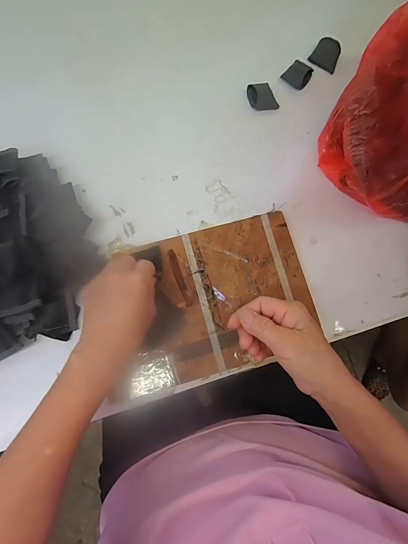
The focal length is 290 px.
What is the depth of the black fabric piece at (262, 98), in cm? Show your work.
Opposite edges: (247, 85), (278, 108)
Real size ≈ 5.5 cm
Size in the image = √((278 - 247)² + (108 - 85)²) = 39 px
Distance from the camera = focal length × real size / size in the image = 290 × 5.5 / 39 = 40.9 cm
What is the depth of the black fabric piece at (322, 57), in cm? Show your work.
Opposite edges: (335, 39), (319, 67)
Real size ≈ 4.8 cm
Size in the image = √((335 - 319)² + (67 - 39)²) = 32 px
Distance from the camera = focal length × real size / size in the image = 290 × 4.8 / 32 = 43.5 cm
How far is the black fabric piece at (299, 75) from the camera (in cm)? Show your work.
Opposite edges: (306, 64), (289, 85)
Real size ≈ 4.0 cm
Size in the image = √((306 - 289)² + (85 - 64)²) = 27 px
Distance from the camera = focal length × real size / size in the image = 290 × 4.0 / 27 = 43.0 cm
